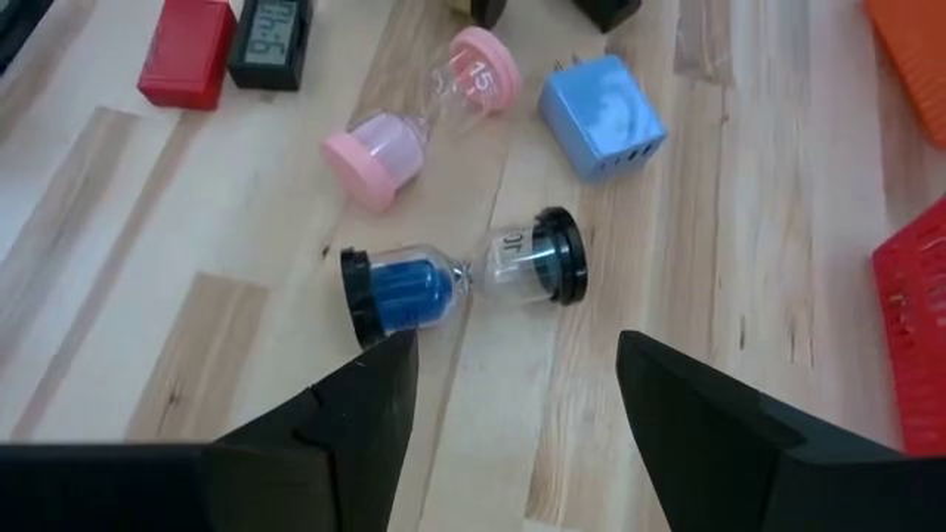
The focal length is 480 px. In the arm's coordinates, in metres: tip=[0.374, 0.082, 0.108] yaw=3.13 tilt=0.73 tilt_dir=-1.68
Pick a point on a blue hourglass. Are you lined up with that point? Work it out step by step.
Blue hourglass: at (461, 277)
Where the gripper would land if lowered straight down: (473, 399)
Gap right in the image ~ -0.009 m
Gap up in the image ~ 0.051 m
Image right, in the arm's axes = (cos(yaw), sin(yaw)) = (cos(3.13), sin(3.13)) = (-1.000, 0.012)
Image up, in the arm's axes = (-sin(yaw), cos(yaw)) = (-0.012, -1.000)
Move = gap right * image right + gap up * image up = -0.009 * (-1.000, 0.012) + 0.051 * (-0.012, -1.000) = (0.008, -0.051) m
New position = tip + move = (0.374, 0.082) + (0.008, -0.051) = (0.382, 0.031) m
Length of the move = sqrt(0.008**2 + (-0.051)**2) = 0.052 m
Lined up (within 0.02 m)? 0.052 >= 0.02, so no
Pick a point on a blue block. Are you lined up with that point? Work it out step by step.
Blue block: at (602, 116)
Where the gripper would land if lowered straight down: (473, 399)
Gap right in the image ~ 0.062 m
Gap up in the image ~ 0.139 m
Image right, in the arm's axes = (cos(yaw), sin(yaw)) = (cos(3.13), sin(3.13)) = (-1.000, 0.012)
Image up, in the arm's axes = (-sin(yaw), cos(yaw)) = (-0.012, -1.000)
Move = gap right * image right + gap up * image up = 0.062 * (-1.000, 0.012) + 0.139 * (-0.012, -1.000) = (-0.064, -0.138) m
New position = tip + move = (0.374, 0.082) + (-0.064, -0.138) = (0.310, -0.056) m
Length of the move = sqrt((-0.064)**2 + (-0.138)**2) = 0.152 m
Lined up (within 0.02 m)? 0.152 >= 0.02, so no
